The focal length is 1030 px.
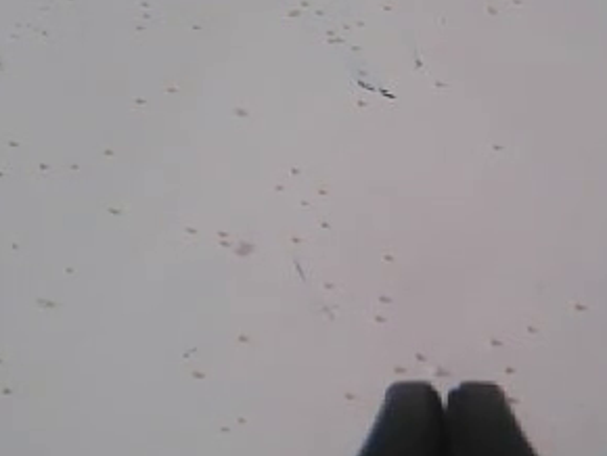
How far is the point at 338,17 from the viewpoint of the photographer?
34.2cm

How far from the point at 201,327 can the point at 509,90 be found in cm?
11.5

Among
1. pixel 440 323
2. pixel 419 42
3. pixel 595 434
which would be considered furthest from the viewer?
pixel 419 42

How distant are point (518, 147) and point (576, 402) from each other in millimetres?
83

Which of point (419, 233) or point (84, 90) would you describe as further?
point (84, 90)

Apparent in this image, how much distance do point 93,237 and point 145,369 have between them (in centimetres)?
5.0

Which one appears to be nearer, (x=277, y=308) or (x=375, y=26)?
(x=277, y=308)

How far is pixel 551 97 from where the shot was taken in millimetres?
301

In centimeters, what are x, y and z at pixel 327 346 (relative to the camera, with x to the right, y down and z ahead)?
(0.6, 3.0, 26.4)

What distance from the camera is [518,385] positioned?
0.805 feet

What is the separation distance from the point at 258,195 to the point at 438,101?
0.062m

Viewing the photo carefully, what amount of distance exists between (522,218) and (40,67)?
0.174 metres

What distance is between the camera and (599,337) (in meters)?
0.248

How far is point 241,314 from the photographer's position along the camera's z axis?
0.904 ft

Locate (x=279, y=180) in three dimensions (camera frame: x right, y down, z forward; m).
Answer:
(-0.007, -0.014, 0.302)

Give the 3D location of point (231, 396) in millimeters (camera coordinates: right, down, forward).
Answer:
(-17, 42, 261)

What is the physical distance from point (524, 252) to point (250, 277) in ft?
0.243

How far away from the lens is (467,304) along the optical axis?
0.262 metres

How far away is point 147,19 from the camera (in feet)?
1.184

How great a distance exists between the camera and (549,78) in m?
0.305

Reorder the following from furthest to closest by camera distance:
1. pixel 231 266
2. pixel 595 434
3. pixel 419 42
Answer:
pixel 419 42
pixel 231 266
pixel 595 434

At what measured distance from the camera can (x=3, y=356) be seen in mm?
284

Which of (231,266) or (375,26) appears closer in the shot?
(231,266)
